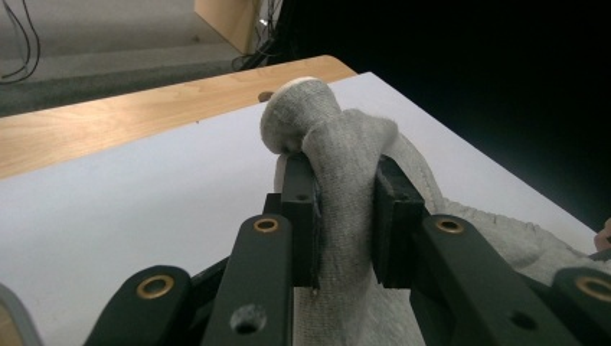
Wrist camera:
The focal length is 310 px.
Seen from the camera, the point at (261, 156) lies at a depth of 37.1 cm.
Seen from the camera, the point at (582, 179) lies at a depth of 72.6 cm.
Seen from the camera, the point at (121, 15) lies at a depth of 175.3 cm.
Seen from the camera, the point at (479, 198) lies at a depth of 45.1 cm.
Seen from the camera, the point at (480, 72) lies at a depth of 85.5 cm.
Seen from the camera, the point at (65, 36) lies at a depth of 148.1 cm.
